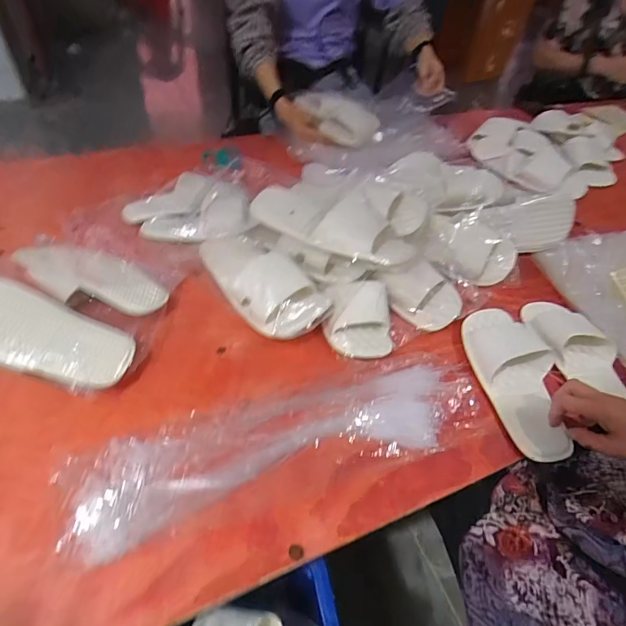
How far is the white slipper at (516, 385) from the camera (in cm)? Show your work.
Opposite edges: (483, 309), (566, 458)
Real span parallel to the image plane: about 23.9 cm
Span in the image = sqrt((566 - 483)^2 + (458 - 309)^2) = 171 px
Focal length: about 410 px
Distance from the camera = focal length * real span / span in the image = 410 * 23.9 / 171 = 57.3 cm
